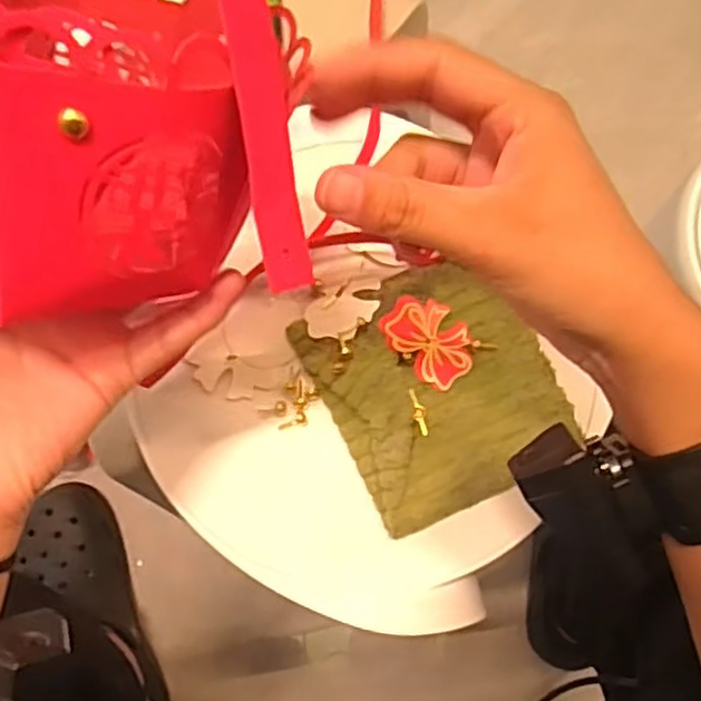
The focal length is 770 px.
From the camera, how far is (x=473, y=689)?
0.768 meters

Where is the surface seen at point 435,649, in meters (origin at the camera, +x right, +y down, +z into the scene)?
(0.091, 0.316, 0.789)

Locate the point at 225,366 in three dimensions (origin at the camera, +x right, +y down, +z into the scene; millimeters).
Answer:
(-62, 9, 407)

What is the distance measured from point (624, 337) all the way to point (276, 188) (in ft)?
0.398

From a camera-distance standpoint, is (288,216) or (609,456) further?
(609,456)

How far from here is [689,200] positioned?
57.9cm

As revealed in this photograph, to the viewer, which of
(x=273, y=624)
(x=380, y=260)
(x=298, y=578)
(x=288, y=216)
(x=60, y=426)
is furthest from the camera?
(x=273, y=624)

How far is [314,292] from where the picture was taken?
1.375ft

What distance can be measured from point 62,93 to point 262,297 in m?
0.217

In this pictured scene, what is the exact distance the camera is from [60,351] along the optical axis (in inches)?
11.23

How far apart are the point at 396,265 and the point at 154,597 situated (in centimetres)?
53.4

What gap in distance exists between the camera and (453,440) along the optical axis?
0.393 m

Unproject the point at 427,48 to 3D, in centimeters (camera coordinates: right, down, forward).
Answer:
(2.6, -9.6, 25.0)

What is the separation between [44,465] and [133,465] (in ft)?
0.468

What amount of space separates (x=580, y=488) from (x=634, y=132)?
754 mm

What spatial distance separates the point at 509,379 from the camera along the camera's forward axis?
1.311 ft

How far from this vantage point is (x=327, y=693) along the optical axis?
0.768 m

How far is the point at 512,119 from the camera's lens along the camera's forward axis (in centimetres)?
25.1

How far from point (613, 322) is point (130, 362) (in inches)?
6.66

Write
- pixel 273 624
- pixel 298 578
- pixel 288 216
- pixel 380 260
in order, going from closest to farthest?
pixel 288 216, pixel 298 578, pixel 380 260, pixel 273 624

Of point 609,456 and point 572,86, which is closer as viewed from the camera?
point 609,456

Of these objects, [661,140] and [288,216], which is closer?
[288,216]

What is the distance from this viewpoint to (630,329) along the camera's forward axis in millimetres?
247
